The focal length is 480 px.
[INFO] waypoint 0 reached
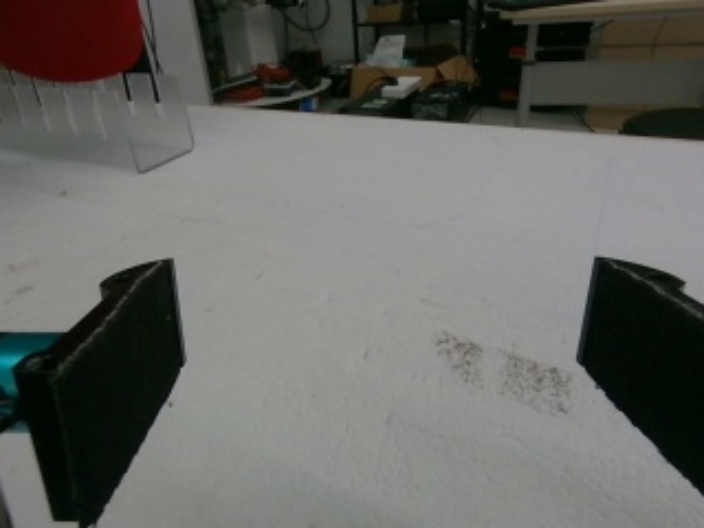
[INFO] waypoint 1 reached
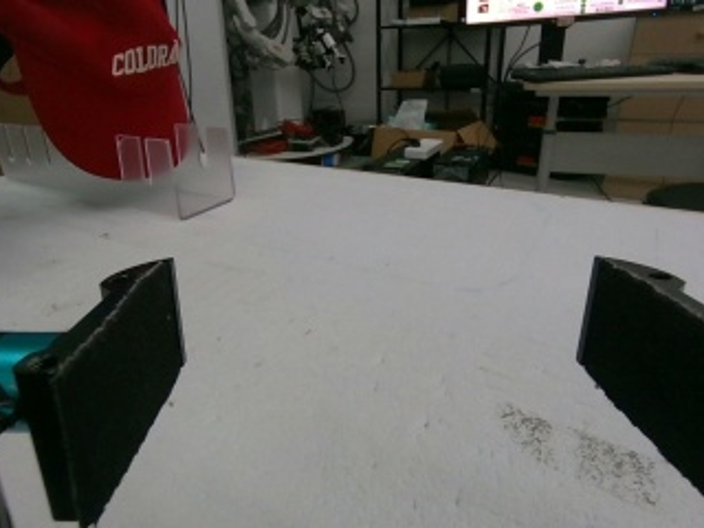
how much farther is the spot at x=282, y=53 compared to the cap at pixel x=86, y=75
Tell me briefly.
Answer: The spot at x=282, y=53 is 256.8 centimetres farther back.
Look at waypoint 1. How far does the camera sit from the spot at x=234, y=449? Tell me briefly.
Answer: Its depth is about 17.4 centimetres.
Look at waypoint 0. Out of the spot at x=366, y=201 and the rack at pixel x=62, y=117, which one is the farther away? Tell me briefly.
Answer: The rack at pixel x=62, y=117 is further.
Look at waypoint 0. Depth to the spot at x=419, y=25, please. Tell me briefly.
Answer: That's 301.1 centimetres.
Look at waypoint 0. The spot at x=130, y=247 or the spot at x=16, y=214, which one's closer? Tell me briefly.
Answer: Looks like the spot at x=130, y=247.
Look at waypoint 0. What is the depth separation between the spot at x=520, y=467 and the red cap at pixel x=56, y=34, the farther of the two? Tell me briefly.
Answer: About 20.9 centimetres.
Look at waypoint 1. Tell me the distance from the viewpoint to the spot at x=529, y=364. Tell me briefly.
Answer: It's 21.9 centimetres away.
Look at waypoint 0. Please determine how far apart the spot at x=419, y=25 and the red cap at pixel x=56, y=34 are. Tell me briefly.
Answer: Around 303.3 centimetres, point to point.
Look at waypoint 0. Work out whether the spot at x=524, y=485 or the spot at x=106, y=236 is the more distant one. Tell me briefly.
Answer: The spot at x=106, y=236 sits farther back.
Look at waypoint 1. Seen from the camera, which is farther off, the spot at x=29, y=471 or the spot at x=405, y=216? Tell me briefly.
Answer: The spot at x=405, y=216, it's more distant.
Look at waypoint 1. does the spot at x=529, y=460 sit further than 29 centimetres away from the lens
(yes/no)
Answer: No
